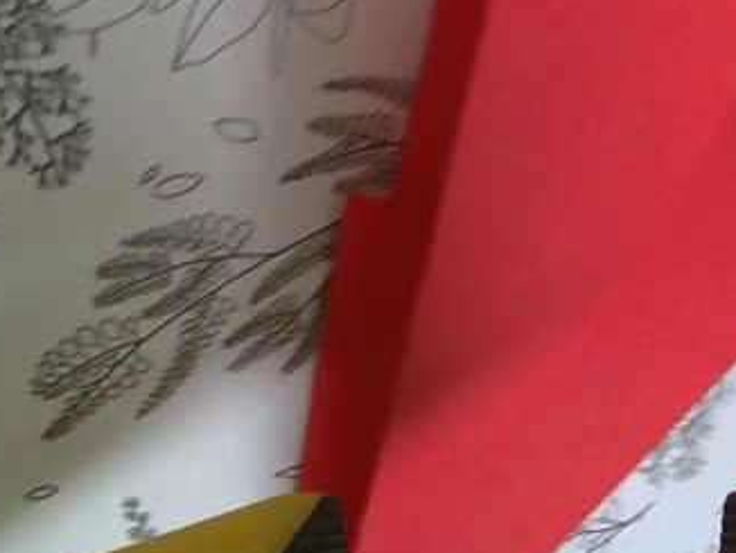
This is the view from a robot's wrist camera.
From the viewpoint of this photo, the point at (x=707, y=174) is 5.8 in away.
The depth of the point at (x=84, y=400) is 4.5 in.
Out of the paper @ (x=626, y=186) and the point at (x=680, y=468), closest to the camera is the paper @ (x=626, y=186).
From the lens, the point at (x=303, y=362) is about 4.9 in away.
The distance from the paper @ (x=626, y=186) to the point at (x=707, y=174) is 1.4 in.
